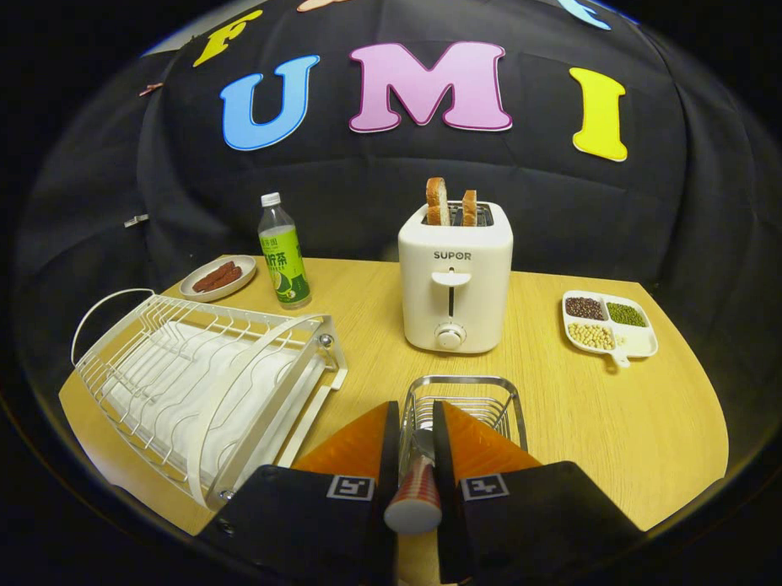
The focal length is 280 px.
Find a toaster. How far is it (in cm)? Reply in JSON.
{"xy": [451, 255], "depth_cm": 24.9}
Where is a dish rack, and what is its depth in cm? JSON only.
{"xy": [200, 372], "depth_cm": 26.3}
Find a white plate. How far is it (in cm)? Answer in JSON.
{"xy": [241, 260], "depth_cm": 57.6}
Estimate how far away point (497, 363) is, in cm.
30.3
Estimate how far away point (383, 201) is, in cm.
56.9
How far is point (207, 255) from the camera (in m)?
0.714
